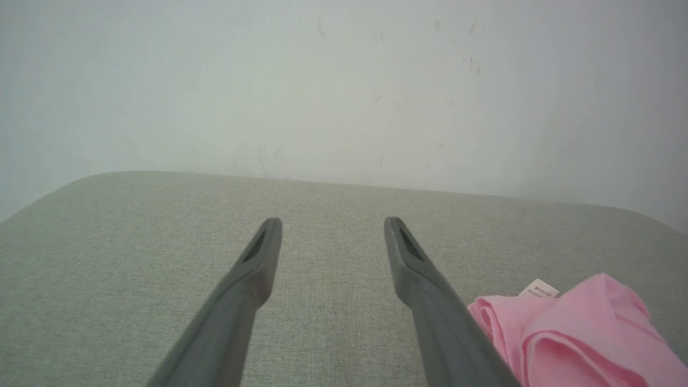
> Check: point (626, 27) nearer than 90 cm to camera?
Yes
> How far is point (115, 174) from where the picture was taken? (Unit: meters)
0.429 m
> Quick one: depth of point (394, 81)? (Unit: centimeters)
50.0 cm
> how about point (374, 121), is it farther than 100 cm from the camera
No
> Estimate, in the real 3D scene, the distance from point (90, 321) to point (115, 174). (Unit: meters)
0.334 m
